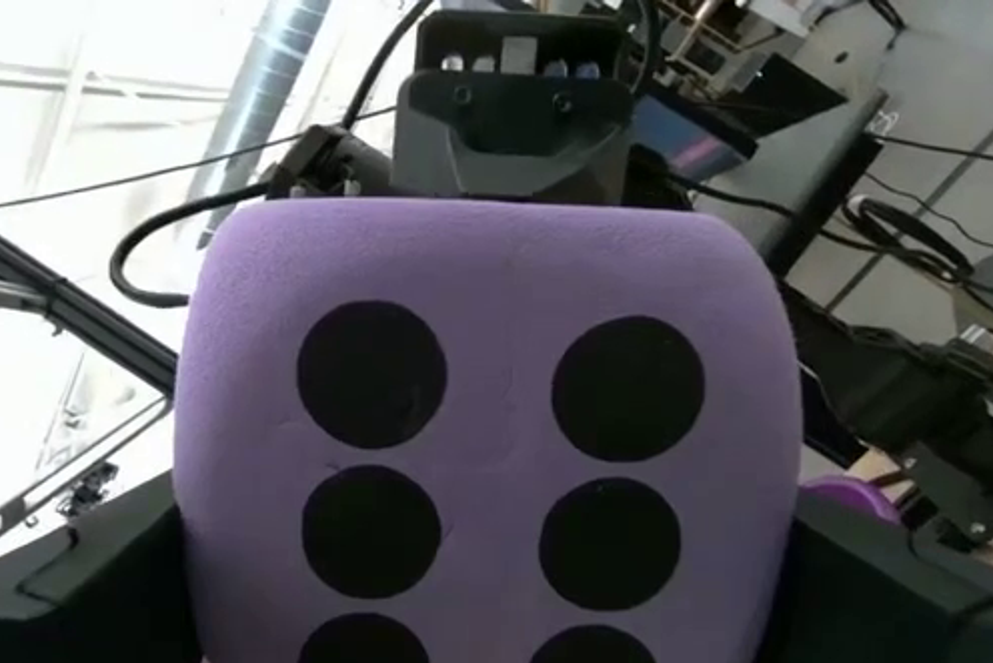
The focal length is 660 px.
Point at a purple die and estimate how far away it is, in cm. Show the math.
Position in the image: (487, 467)
Opposite edges: (177, 459), (797, 459)
Apparent size = 797 − 177 = 620 px
Physical size ≈ 7.4 cm
Depth = focal length × physical size ÷ apparent size = 660 × 7.4 ÷ 620 = 7.9 cm
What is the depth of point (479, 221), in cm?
7.5
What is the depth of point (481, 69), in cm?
18.4
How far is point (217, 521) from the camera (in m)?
0.078
